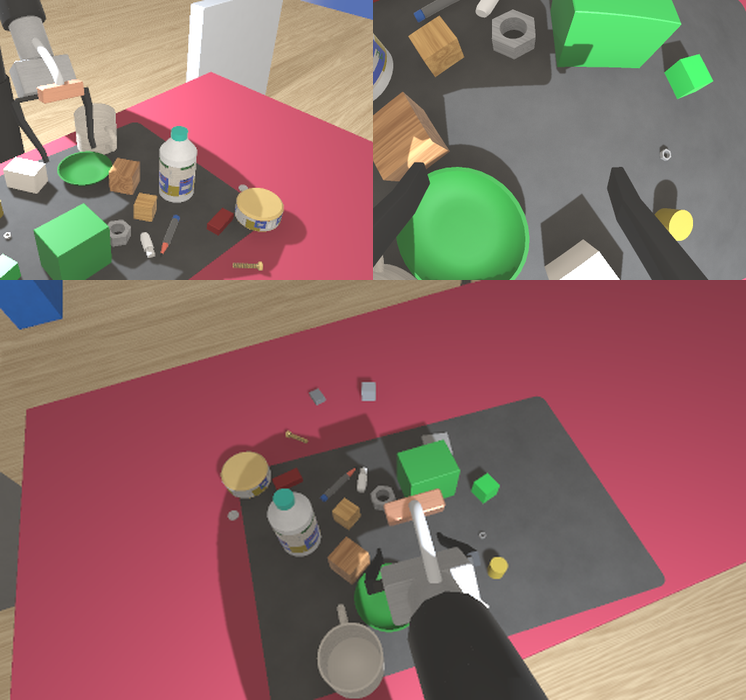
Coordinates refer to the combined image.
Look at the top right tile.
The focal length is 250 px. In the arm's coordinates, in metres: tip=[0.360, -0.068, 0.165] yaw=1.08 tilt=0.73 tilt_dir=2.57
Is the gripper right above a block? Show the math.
Block: pixel (401, 138)
Spot straight below the gripper: (516, 182)
Offset right in the image ~ -0.081 m
Offset up in the image ~ 0.025 m
Image right, in the arm's axes = (cos(yaw), sin(yaw)) = (cos(1.08), sin(1.08)) = (0.471, 0.882)
Image up, in the arm's axes = (-sin(yaw), cos(yaw)) = (-0.882, 0.471)
Move = offset right * image right + offset up * image up = -0.081 * (0.471, 0.882) + 0.025 * (-0.882, 0.471) = (-0.060, -0.060) m
Goal = tip + move = (0.360, -0.068) + (-0.060, -0.060) = (0.300, -0.128) m
Length of the move = sqrt((-0.060)**2 + (-0.060)**2) = 0.085 m
Lined up (within 0.02 m)? 0.085 >= 0.02, so no
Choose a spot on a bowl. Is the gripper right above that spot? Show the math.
Bowl: pixel (465, 236)
Spot straight below the gripper: (516, 182)
Offset right in the image ~ -0.041 m
Offset up in the image ~ -0.047 m
Image right, in the arm's axes = (cos(yaw), sin(yaw)) = (cos(1.08), sin(1.08)) = (0.471, 0.882)
Image up, in the arm's axes = (-sin(yaw), cos(yaw)) = (-0.882, 0.471)
Move = offset right * image right + offset up * image up = -0.041 * (0.471, 0.882) + (-0.047) * (-0.882, 0.471) = (0.022, -0.058) m
Goal = tip + move = (0.360, -0.068) + (0.022, -0.058) = (0.382, -0.126) m
Length of the move = sqrt(0.022**2 + (-0.058)**2) = 0.062 m
Lined up (within 0.02 m)? 0.062 >= 0.02, so no
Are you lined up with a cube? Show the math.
Cube: pixel (437, 45)
Spot straight below the gripper: (516, 182)
Offset right in the image ~ -0.071 m
Offset up in the image ~ 0.105 m
Image right, in the arm's axes = (cos(yaw), sin(yaw)) = (cos(1.08), sin(1.08)) = (0.471, 0.882)
Image up, in the arm's axes = (-sin(yaw), cos(yaw)) = (-0.882, 0.471)
Move = offset right * image right + offset up * image up = -0.071 * (0.471, 0.882) + 0.105 * (-0.882, 0.471) = (-0.126, -0.013) m
Goal = tip + move = (0.360, -0.068) + (-0.126, -0.013) = (0.234, -0.081) m
Length of the move = sqrt((-0.126)**2 + (-0.013)**2) = 0.127 m
Lined up (within 0.02 m)? 0.127 >= 0.02, so no
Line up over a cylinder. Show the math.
Cylinder: pixel (676, 222)
Spot straight below the gripper: (516, 182)
Offset right in the image ~ 0.130 m
Offset up in the image ~ -0.036 m
Image right, in the arm's axes = (cos(yaw), sin(yaw)) = (cos(1.08), sin(1.08)) = (0.471, 0.882)
Image up, in the arm's axes = (-sin(yaw), cos(yaw)) = (-0.882, 0.471)
Move = offset right * image right + offset up * image up = 0.130 * (0.471, 0.882) + (-0.036) * (-0.882, 0.471) = (0.093, 0.098) m
Goal = tip + move = (0.360, -0.068) + (0.093, 0.098) = (0.453, 0.030) m
Length of the move = sqrt(0.093**2 + 0.098**2) = 0.135 m
Lined up to begin with (within 0.02 m)? 0.135 >= 0.02, so no
